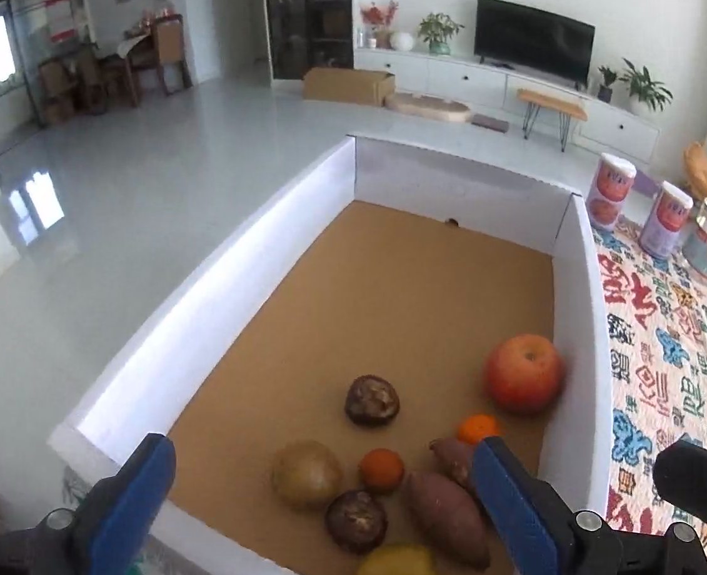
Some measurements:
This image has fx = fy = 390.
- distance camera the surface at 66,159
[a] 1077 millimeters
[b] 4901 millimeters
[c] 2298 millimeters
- c
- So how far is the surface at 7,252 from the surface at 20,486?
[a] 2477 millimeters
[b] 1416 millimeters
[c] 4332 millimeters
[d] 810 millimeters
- b
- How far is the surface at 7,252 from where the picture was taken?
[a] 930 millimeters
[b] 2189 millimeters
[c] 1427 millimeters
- c
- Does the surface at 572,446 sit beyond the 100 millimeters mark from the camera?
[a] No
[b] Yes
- b
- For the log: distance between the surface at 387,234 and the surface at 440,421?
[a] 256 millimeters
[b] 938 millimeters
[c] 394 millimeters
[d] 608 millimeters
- a
